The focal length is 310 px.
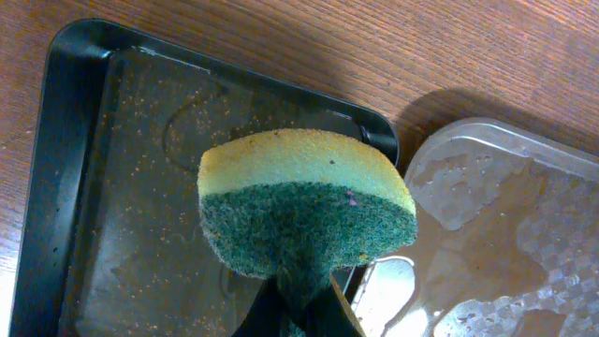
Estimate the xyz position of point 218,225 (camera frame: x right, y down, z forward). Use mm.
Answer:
(-21, 15, 79)

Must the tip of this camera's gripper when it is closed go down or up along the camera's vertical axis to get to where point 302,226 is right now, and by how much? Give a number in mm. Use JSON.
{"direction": "up", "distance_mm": 19}

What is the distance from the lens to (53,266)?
7.79 inches

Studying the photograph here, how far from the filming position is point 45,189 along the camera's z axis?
0.170m

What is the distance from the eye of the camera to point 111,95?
0.190 m

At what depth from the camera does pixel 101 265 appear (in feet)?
0.708

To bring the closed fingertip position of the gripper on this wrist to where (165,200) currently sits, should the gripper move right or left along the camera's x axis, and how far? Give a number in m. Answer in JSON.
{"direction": "left", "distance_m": 0.092}

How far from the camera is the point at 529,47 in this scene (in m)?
0.212

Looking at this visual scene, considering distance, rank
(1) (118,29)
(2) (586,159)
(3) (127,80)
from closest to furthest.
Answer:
(1) (118,29) → (3) (127,80) → (2) (586,159)

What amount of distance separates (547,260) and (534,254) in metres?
0.015

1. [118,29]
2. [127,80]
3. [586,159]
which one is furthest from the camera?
[586,159]

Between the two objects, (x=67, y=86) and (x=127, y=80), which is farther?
(x=127, y=80)

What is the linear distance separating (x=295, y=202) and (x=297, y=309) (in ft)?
0.088

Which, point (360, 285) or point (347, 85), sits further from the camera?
point (360, 285)

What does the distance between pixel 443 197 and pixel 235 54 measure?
180 mm

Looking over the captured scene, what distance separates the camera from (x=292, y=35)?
0.195 metres

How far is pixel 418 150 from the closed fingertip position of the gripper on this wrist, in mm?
143

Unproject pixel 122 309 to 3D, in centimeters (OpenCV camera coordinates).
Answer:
(-13.4, 10.5, 22.6)

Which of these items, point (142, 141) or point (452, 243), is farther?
point (452, 243)

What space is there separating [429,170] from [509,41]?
0.105m

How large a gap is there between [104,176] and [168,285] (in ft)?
0.299

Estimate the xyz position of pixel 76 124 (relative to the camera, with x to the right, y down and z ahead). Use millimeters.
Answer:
(-133, -27, 179)

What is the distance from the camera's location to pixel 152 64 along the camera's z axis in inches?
7.41

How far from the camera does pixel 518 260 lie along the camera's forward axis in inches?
9.85

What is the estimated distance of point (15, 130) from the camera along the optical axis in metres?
0.192

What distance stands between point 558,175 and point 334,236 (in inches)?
9.80

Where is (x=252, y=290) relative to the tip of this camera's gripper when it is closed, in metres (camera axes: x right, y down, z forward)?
(-0.036, 0.059, 0.136)
